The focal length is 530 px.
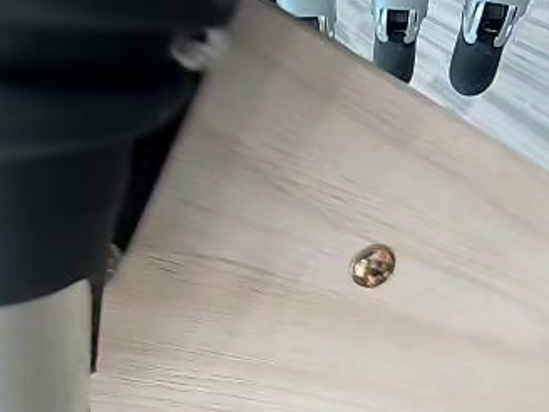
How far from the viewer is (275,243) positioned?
12.6 cm

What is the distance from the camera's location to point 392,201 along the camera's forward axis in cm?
13.0

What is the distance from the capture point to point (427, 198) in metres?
0.132

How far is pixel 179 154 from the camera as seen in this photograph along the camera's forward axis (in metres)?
0.110

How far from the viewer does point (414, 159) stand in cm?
12.5

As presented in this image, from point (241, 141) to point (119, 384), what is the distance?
0.068m

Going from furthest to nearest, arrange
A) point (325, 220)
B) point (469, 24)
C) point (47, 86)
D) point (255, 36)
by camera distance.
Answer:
point (469, 24)
point (325, 220)
point (255, 36)
point (47, 86)

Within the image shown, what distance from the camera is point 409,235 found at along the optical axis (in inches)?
5.25

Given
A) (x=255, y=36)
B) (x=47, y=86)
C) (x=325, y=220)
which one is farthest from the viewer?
(x=325, y=220)

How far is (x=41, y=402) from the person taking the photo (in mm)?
71

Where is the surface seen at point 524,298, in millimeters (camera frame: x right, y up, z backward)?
(72, -27, -149)

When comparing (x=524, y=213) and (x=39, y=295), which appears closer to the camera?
(x=39, y=295)

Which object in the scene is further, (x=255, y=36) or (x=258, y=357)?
(x=258, y=357)

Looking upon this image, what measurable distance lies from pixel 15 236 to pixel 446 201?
0.105 metres

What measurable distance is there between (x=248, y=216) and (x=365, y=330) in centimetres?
4.8

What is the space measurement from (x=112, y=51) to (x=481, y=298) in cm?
12.4

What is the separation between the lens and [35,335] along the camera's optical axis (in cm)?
6.5

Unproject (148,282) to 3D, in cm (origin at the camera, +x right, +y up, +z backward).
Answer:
(-2.8, -1.7, -12.1)

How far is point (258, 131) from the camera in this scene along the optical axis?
0.111m

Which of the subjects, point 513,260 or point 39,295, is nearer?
point 39,295

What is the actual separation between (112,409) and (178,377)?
0.057ft

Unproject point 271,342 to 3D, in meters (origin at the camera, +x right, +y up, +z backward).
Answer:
(-0.001, -0.036, -0.139)

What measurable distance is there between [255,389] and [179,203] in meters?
0.061
